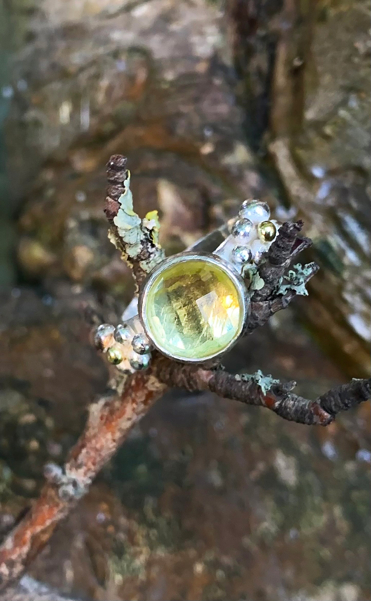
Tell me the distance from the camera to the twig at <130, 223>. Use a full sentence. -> From where the picture was taken, the twig at <130, 223> is about 6.1 centimetres away.
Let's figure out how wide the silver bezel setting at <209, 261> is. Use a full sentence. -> In reality, the silver bezel setting at <209, 261> is 1.0 centimetres wide.
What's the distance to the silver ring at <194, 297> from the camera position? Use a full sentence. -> In this image, the depth of the silver ring at <194, 297> is roughly 6.0 centimetres.
